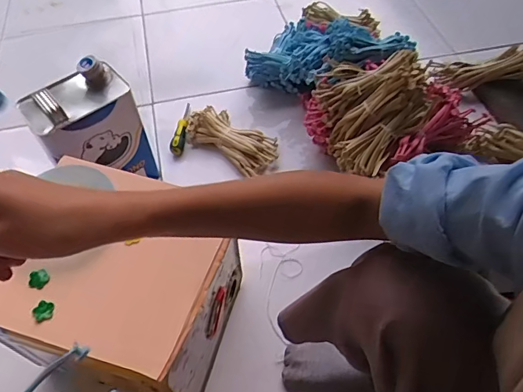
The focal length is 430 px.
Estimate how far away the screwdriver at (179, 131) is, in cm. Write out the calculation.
Edge pixels: (188, 103), (176, 157)
Actual span parallel to the image plane: about 12.4 cm
Span in the image = sqrt((188 - 176)^2 + (157 - 103)^2) = 55 px
Distance from the camera = focal length * actual span / span in the image = 430 * 12.4 / 55 = 96.9 cm
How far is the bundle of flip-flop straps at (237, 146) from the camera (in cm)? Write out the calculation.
Edge pixels: (188, 117), (275, 164)
Actual span parallel to the image plane: about 21.3 cm
Span in the image = sqrt((275 - 188)^2 + (164 - 117)^2) = 99 px
Distance from the camera = focal length * actual span / span in the image = 430 * 21.3 / 99 = 92.5 cm
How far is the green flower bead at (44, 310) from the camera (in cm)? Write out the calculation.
Edge pixels: (41, 299), (41, 322)
Actual span parallel to the image plane: about 2.6 cm
Span in the image = 322 - 299 = 23 px
Distance from the camera = focal length * actual span / span in the image = 430 * 2.6 / 23 = 48.6 cm
